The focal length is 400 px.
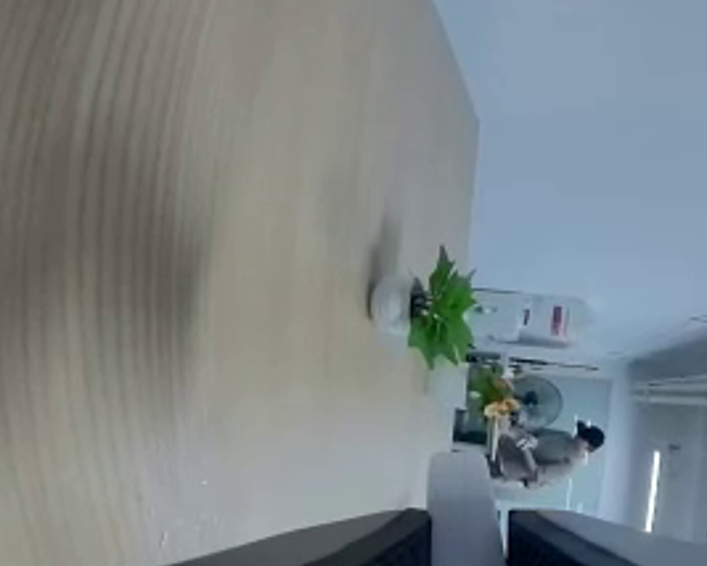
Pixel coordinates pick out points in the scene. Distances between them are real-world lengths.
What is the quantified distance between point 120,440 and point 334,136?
0.812 ft

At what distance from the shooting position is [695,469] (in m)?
3.56

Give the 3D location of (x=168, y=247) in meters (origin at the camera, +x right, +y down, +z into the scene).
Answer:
(-0.086, -0.017, 0.188)

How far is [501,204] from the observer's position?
55.00 inches

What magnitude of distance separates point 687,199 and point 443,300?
47.68 inches

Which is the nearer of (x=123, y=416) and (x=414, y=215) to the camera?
(x=123, y=416)

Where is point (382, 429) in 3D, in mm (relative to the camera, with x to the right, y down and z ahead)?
(30, 178, 468)

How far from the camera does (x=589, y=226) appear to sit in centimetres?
137.5

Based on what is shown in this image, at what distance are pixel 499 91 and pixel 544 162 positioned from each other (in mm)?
333

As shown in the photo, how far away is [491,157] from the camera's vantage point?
44.13 inches

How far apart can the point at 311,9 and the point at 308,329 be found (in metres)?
0.23

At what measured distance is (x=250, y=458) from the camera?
24.9 centimetres

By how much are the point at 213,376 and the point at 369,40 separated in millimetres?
303

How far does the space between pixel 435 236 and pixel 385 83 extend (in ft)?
0.95

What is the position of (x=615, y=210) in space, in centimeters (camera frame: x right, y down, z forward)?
(91.6, -28.1, 121.0)

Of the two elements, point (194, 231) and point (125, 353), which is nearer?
point (125, 353)

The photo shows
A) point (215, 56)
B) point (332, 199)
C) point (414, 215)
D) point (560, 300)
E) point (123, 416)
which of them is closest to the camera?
point (123, 416)

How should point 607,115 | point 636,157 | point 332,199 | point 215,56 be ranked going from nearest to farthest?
point 215,56
point 332,199
point 607,115
point 636,157

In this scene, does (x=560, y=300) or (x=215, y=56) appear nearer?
(x=215, y=56)

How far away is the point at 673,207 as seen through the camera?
1066mm

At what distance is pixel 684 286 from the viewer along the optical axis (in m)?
1.73

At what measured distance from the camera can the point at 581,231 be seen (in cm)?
144.6

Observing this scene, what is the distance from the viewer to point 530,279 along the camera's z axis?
2190 mm
